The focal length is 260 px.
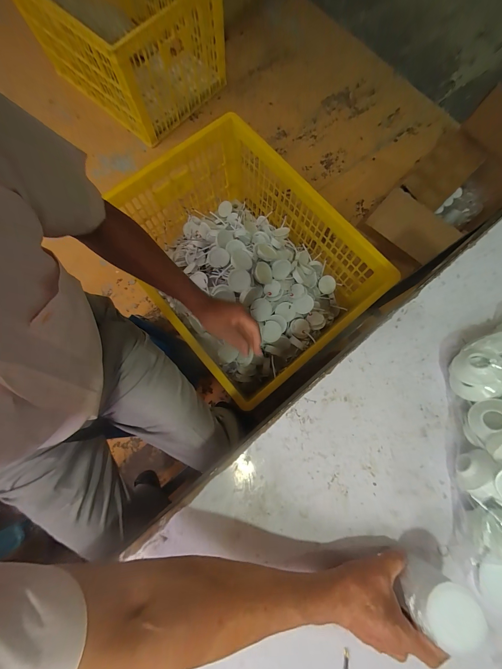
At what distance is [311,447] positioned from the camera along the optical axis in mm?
383

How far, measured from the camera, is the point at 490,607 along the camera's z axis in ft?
1.107

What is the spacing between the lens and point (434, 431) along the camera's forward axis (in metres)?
0.387

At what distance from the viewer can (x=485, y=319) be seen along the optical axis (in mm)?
423

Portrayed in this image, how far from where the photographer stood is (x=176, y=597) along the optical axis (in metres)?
0.252

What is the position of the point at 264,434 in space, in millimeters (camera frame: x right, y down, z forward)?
(20, 148, 387)

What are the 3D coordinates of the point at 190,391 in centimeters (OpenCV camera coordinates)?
(-12.4, 11.7, 53.4)

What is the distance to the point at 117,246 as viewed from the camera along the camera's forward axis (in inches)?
15.56

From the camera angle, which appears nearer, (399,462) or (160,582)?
(160,582)

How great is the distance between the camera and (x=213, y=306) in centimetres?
42.3

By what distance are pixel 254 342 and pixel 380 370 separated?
20.3 cm

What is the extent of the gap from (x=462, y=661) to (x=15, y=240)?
68.2 centimetres

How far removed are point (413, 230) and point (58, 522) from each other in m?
1.420

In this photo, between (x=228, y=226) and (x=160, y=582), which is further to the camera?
(x=228, y=226)

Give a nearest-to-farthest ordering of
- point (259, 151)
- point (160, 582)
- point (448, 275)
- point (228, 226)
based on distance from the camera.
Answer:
point (160, 582) → point (448, 275) → point (259, 151) → point (228, 226)

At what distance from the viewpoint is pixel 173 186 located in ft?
3.261

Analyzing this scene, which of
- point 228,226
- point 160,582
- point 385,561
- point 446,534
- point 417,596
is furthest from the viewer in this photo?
point 228,226

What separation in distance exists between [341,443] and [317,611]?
0.183 metres

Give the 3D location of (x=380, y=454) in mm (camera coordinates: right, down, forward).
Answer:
(189, 176, 381)

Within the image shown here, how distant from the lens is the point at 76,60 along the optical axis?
115.3 centimetres

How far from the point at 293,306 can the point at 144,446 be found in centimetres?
82.3

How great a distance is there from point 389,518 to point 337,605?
13.0cm
